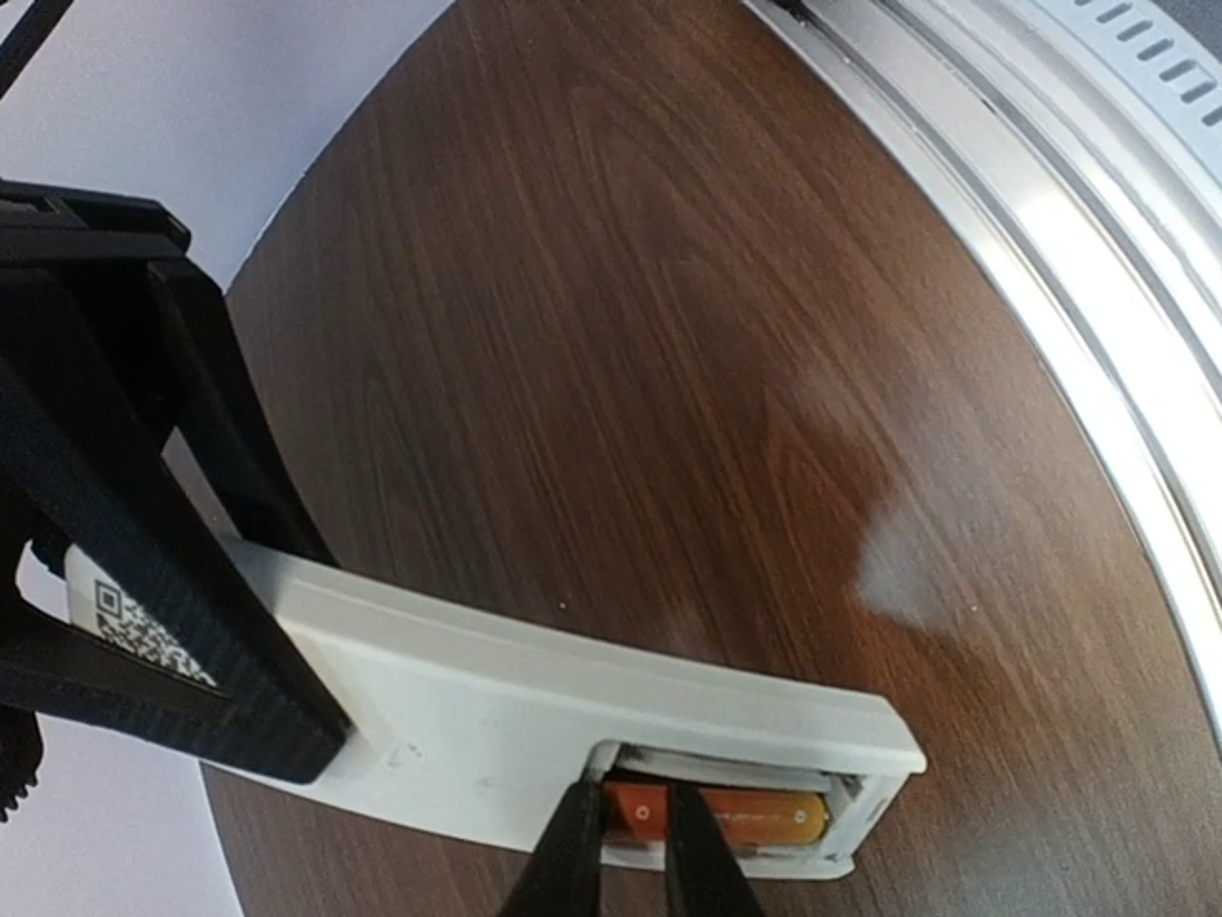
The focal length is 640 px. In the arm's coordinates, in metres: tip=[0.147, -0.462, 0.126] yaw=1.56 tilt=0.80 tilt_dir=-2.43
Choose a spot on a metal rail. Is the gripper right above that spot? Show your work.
Metal rail: at (1070, 249)
Spot straight below the gripper: (634, 811)
Offset right in the picture ≈ 0.085 m
Offset up in the picture ≈ 0.133 m
Picture right, in the arm's axes = (cos(yaw), sin(yaw)) = (cos(1.56), sin(1.56)) = (0.011, 1.000)
Picture up, in the arm's axes = (-sin(yaw), cos(yaw)) = (-1.000, 0.011)
Move = offset right × picture right + offset up × picture up = 0.085 × (0.011, 1.000) + 0.133 × (-1.000, 0.011) = (-0.132, 0.086) m
New position = tip + move = (0.147, -0.462) + (-0.132, 0.086) = (0.015, -0.376) m
Length of the move = √((-0.132)² + 0.086²) = 0.158 m
Lined up (within 0.02 m)? 0.158 ≥ 0.02, so no
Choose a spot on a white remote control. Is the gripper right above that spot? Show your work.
White remote control: at (497, 707)
Spot straight below the gripper: (634, 811)
Offset right in the picture ≈ -0.009 m
Offset up in the picture ≈ 0.020 m
Picture right, in the arm's axes = (cos(yaw), sin(yaw)) = (cos(1.56), sin(1.56)) = (0.011, 1.000)
Picture up, in the arm's axes = (-sin(yaw), cos(yaw)) = (-1.000, 0.011)
Move = offset right × picture right + offset up × picture up = -0.009 × (0.011, 1.000) + 0.020 × (-1.000, 0.011) = (-0.020, -0.009) m
New position = tip + move = (0.147, -0.462) + (-0.020, -0.009) = (0.127, -0.471) m
Length of the move = √((-0.020)² + (-0.009)²) = 0.022 m
Lined up (within 0.02 m)? 0.022 ≥ 0.02, so no
